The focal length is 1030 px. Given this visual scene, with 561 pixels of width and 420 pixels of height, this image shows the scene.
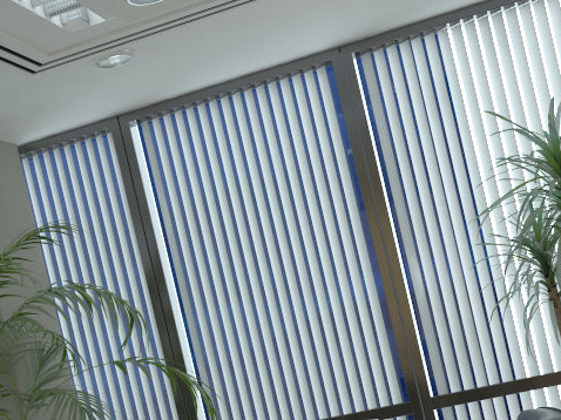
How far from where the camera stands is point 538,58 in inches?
258

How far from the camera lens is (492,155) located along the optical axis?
6621mm

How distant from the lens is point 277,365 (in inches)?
266

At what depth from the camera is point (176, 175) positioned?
7.04 meters

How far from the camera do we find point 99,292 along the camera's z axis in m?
5.05

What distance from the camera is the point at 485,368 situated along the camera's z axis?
655cm

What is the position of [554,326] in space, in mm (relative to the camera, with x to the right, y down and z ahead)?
(1391, 599, 5369)

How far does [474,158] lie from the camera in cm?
658

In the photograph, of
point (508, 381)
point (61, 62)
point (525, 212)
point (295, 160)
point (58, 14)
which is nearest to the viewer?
point (58, 14)

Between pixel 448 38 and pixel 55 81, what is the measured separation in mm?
2431

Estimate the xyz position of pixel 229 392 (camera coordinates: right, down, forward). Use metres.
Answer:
(-0.34, 1.21, 6.84)

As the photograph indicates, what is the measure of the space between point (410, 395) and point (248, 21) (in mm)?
2493

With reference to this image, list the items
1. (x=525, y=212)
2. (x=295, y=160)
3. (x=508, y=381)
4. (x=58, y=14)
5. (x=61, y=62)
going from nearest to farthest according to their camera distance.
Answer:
1. (x=58, y=14)
2. (x=61, y=62)
3. (x=525, y=212)
4. (x=508, y=381)
5. (x=295, y=160)

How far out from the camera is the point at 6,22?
4.73 m

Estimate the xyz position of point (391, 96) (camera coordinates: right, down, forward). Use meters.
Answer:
(0.68, -0.69, 6.71)

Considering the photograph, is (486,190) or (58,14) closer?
(58,14)

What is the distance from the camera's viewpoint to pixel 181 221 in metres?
6.95

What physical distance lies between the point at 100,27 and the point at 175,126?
6.39 ft

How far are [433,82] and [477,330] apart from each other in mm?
1565

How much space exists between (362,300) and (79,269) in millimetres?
1985

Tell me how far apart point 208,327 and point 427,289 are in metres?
1.47

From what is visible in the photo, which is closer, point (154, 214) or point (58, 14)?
point (58, 14)
